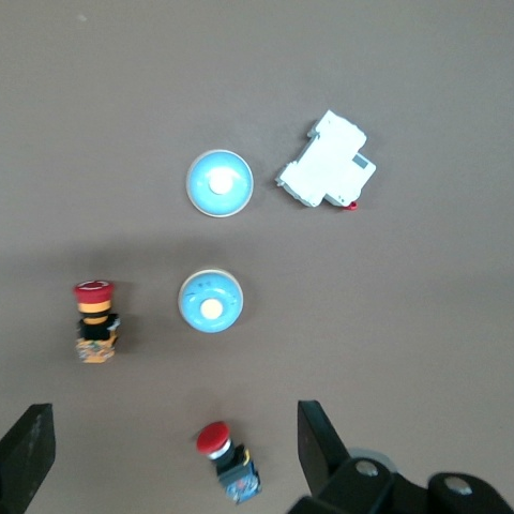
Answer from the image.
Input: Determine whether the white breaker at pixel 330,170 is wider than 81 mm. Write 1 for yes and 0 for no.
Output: 0
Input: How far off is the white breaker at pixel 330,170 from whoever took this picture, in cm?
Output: Close to 37.1 cm.
